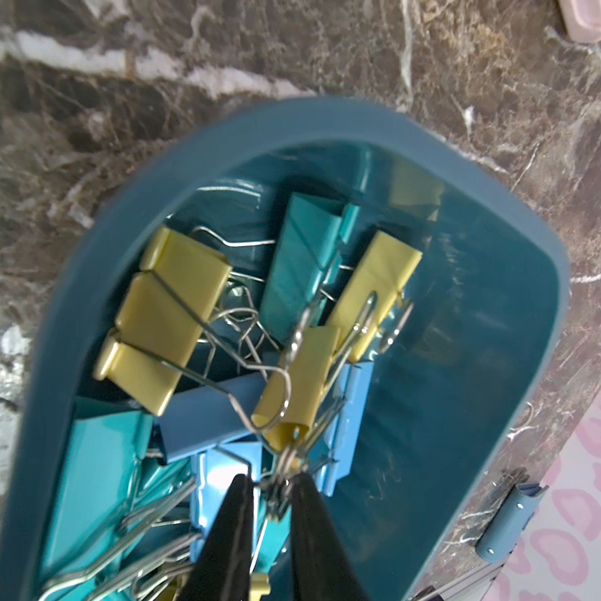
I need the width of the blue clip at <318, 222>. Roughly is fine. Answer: Around 22 mm
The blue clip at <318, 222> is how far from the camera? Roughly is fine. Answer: Around 112 mm
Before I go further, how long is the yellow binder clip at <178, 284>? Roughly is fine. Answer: Around 50 mm
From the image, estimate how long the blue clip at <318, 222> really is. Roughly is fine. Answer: Around 50 mm
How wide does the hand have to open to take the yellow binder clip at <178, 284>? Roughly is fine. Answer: Around 26 mm
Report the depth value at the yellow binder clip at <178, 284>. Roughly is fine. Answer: Around 102 mm
